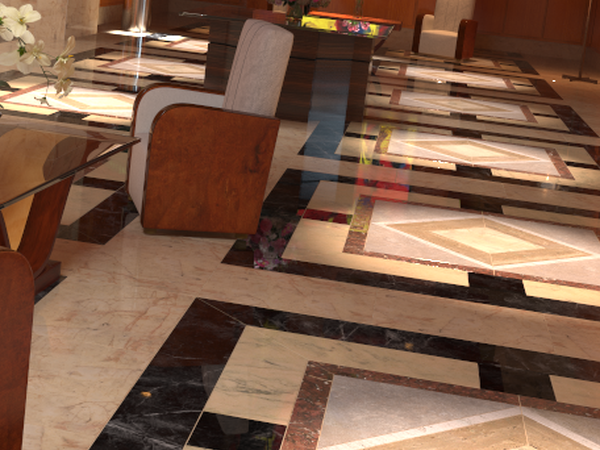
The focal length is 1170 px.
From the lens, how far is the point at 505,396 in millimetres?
3817

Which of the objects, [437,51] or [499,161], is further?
[437,51]

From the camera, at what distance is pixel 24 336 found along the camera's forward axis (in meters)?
2.70

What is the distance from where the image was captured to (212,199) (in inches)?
203

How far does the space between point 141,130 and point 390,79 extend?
297 inches

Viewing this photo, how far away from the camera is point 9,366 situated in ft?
8.76

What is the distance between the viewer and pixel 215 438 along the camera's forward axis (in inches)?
126

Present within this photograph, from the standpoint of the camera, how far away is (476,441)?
344 cm

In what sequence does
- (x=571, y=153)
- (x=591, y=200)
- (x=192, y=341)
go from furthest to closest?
(x=571, y=153), (x=591, y=200), (x=192, y=341)

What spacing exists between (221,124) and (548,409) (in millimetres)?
2004

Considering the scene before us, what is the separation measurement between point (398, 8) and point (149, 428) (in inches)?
574

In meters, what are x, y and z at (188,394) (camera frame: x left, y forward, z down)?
(0.33, 3.49, 0.49)

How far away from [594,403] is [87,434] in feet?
5.47

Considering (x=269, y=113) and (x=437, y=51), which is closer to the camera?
(x=269, y=113)

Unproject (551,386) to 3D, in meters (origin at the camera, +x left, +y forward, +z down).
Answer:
(-0.82, 3.97, 0.52)

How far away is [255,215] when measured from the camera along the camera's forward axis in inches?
206

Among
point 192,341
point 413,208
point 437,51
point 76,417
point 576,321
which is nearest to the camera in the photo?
point 76,417

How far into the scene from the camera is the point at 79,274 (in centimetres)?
449

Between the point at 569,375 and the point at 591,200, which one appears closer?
the point at 569,375

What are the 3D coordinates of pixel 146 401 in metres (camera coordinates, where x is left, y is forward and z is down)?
(0.44, 3.39, 0.50)

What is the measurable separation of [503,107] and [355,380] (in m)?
8.14

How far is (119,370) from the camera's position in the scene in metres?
3.59

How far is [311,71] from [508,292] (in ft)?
13.9
